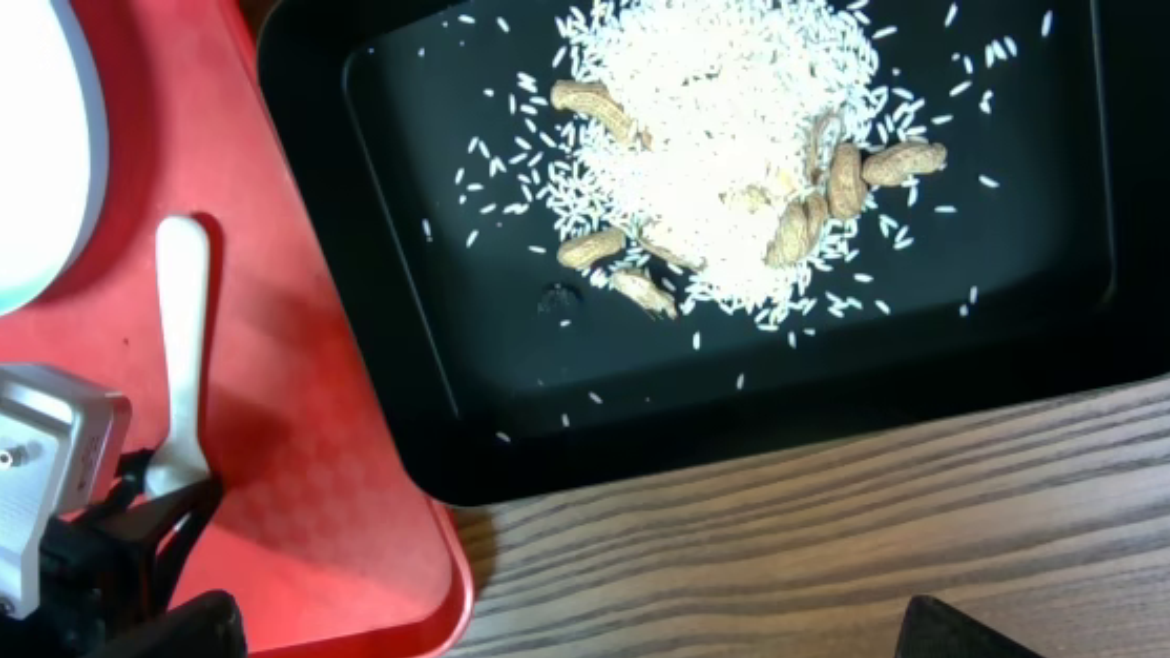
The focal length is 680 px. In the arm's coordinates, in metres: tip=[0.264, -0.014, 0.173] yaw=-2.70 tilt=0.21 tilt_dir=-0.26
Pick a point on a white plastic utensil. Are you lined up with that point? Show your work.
White plastic utensil: pixel (177, 469)
Spot straight below the gripper: (645, 333)
Offset right in the image: about -0.217 m
Offset up in the image: about -0.075 m
Image right, in the arm's axes = (cos(yaw), sin(yaw)) = (cos(-2.70), sin(-2.70)) = (-0.904, -0.427)
Image up, in the arm's axes = (-sin(yaw), cos(yaw)) = (0.427, -0.904)
Move = offset right * image right + offset up * image up = -0.217 * (-0.904, -0.427) + (-0.075) * (0.427, -0.904) = (0.164, 0.160) m
Target = tip + move = (0.264, -0.014) + (0.164, 0.160) = (0.428, 0.146) m
Distance to move = sqrt(0.164^2 + 0.160^2) = 0.229 m
Lined up (within 0.02 m)? 0.229 >= 0.02, so no
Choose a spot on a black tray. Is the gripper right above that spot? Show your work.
Black tray: pixel (1095, 244)
Spot straight below the gripper: (645, 333)
Offset right in the image: about 0.150 m
Offset up in the image: about 0.039 m
Image right, in the arm's axes = (cos(yaw), sin(yaw)) = (cos(-2.70), sin(-2.70)) = (-0.904, -0.427)
Image up, in the arm's axes = (-sin(yaw), cos(yaw)) = (0.427, -0.904)
Move = offset right * image right + offset up * image up = 0.150 * (-0.904, -0.427) + 0.039 * (0.427, -0.904) = (-0.119, -0.099) m
Target = tip + move = (0.264, -0.014) + (-0.119, -0.099) = (0.145, -0.113) m
Distance to move = sqrt((-0.119)^2 + (-0.099)^2) = 0.155 m
Lined up (within 0.02 m)? 0.155 >= 0.02, so no
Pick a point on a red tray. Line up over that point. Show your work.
Red tray: pixel (330, 549)
Spot straight below the gripper: (645, 333)
Offset right in the image: about -0.145 m
Offset up in the image: about -0.113 m
Image right, in the arm's axes = (cos(yaw), sin(yaw)) = (cos(-2.70), sin(-2.70)) = (-0.904, -0.427)
Image up, in the arm's axes = (-sin(yaw), cos(yaw)) = (0.427, -0.904)
Move = offset right * image right + offset up * image up = -0.145 * (-0.904, -0.427) + (-0.113) * (0.427, -0.904) = (0.083, 0.164) m
Target = tip + move = (0.264, -0.014) + (0.083, 0.164) = (0.347, 0.150) m
Distance to move = sqrt(0.083^2 + 0.164^2) = 0.184 m
Lined up already (within 0.02 m)? 0.184 >= 0.02, so no
